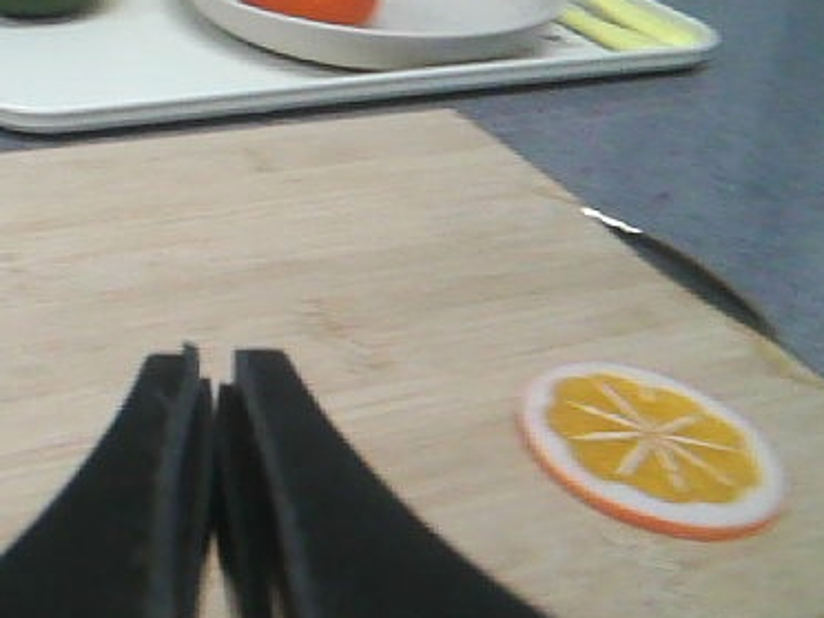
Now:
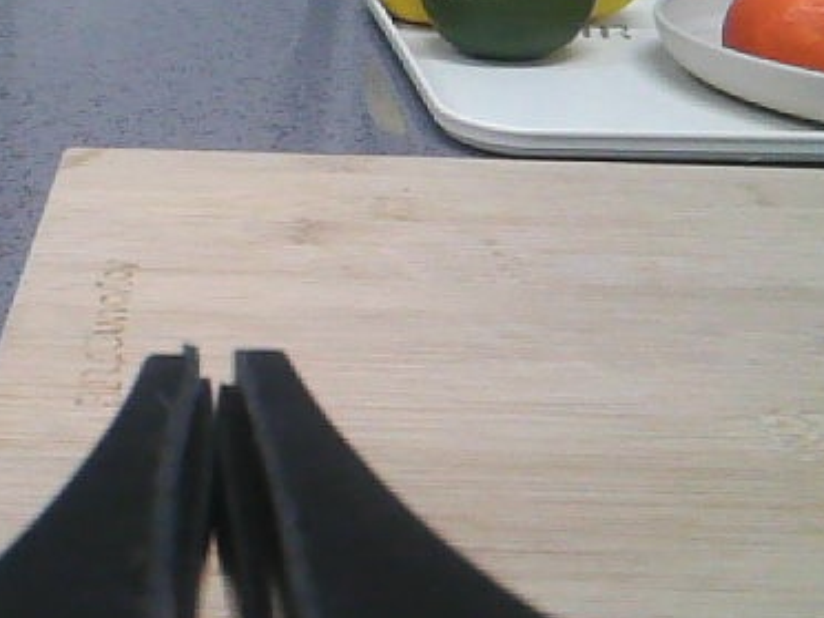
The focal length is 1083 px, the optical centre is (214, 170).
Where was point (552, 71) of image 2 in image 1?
[84, 29]
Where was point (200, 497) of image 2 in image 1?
on the gripper
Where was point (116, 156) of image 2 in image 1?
out of view
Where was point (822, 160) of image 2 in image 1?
[319, 102]
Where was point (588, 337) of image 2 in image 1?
[97, 357]
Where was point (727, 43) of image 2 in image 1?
out of view
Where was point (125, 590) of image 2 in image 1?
on the gripper
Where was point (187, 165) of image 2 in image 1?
out of view
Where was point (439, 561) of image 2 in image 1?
on the gripper
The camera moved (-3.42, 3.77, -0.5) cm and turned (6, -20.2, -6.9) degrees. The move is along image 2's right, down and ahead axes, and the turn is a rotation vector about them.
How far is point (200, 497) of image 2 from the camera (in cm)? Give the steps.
In image 1: it moves with the camera, so can't triangulate
Depth by eye ~ 10.4 cm
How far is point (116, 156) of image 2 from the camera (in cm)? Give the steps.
In image 1: out of view, so can't triangulate
Depth by eye ~ 38.2 cm
